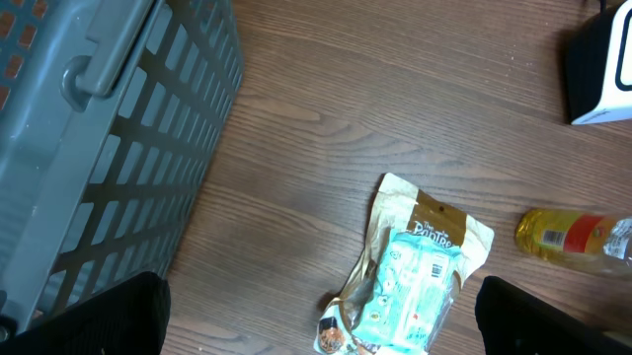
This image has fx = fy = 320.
the yellow bottle offset from fingertips along pointing direction: 183 mm
sideways offset of the yellow bottle from fingertips: 256 mm to the right
end effector advance needed to reach the grey slatted plastic basket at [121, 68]: 76 mm
the grey slatted plastic basket alignment move from the tool axis: 85 mm to the left, then 54 mm up
